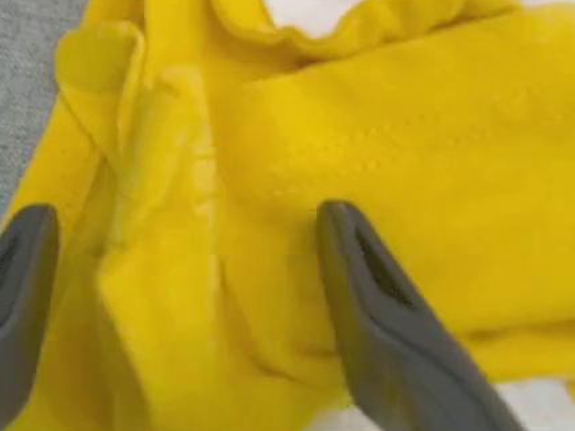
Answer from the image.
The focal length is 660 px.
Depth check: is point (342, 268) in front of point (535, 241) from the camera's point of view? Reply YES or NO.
YES

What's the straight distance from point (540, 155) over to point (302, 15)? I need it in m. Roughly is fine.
The distance separating point (540, 155) and point (302, 15) is roughly 0.05 meters.

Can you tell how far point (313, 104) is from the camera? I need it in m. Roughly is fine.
Along the camera's viewing axis, point (313, 104) is 0.12 meters out.

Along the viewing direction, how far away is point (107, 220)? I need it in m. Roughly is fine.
From the viewpoint of this photo, point (107, 220) is 0.11 meters away.

